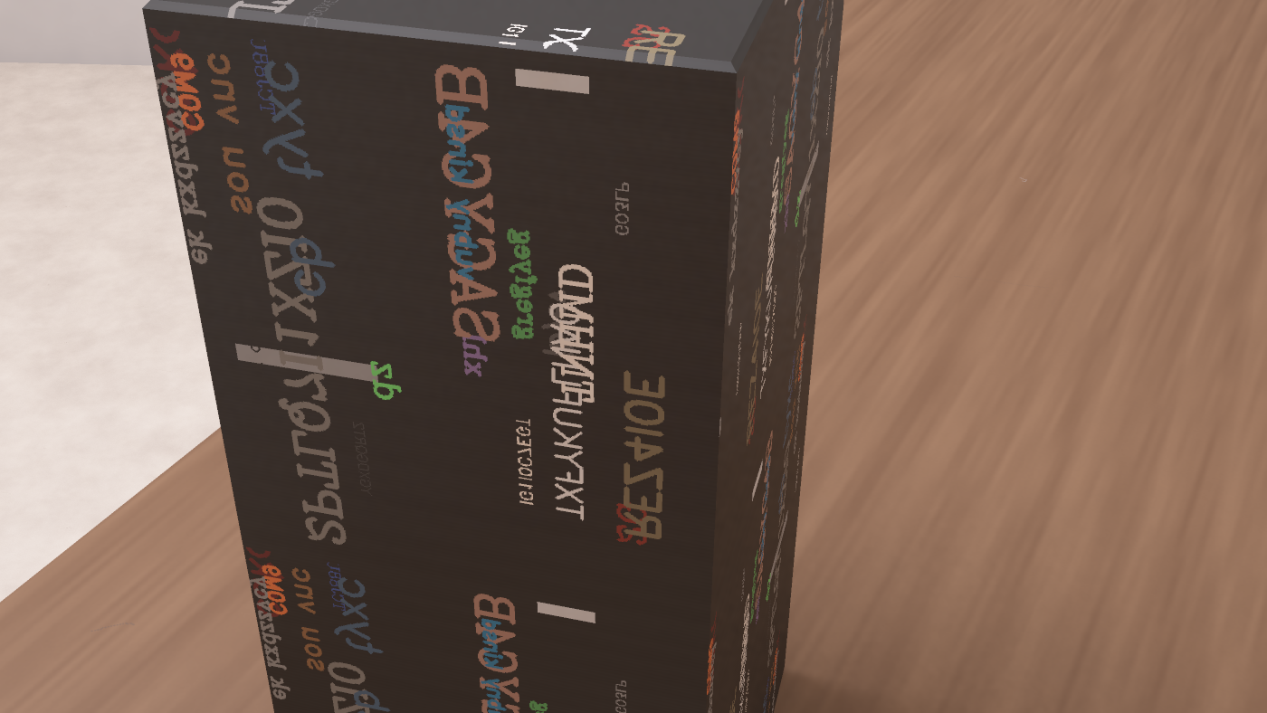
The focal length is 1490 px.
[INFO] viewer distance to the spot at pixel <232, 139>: 167mm
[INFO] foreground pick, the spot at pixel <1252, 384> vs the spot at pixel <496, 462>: the spot at pixel <496, 462>
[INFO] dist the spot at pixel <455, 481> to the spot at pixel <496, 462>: 7mm
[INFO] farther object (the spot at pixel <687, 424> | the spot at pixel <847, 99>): the spot at pixel <847, 99>
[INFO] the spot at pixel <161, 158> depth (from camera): 2055mm
